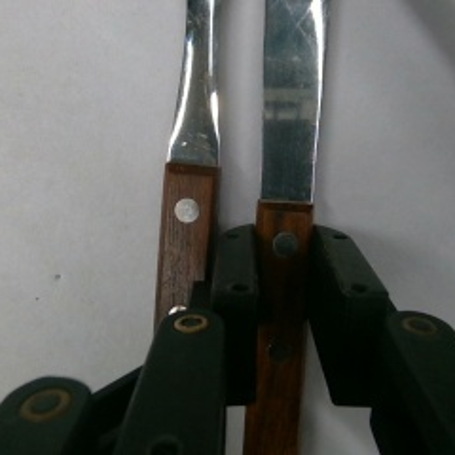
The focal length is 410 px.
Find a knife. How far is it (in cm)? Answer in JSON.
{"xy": [294, 40], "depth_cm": 9.3}
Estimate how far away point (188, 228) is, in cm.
9.7
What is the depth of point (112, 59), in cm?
9.8
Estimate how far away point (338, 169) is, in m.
0.100
